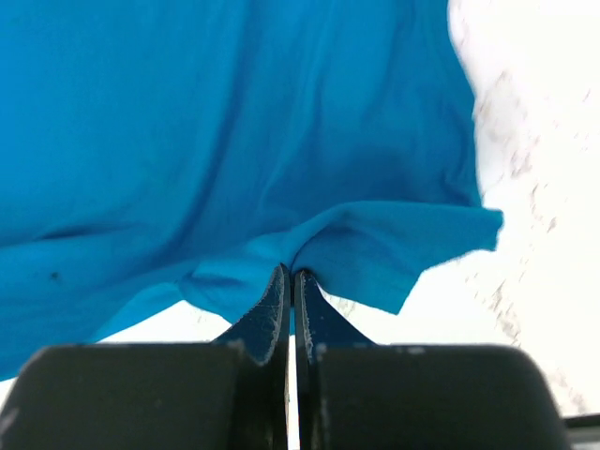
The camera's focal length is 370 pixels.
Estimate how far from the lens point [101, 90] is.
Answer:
31.0 cm
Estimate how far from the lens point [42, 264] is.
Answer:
30.3 cm
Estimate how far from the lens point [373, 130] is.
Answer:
29.5 cm
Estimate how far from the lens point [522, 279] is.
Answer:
30.6 cm
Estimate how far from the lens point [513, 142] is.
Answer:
29.5 cm
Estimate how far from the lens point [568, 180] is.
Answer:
29.5 cm
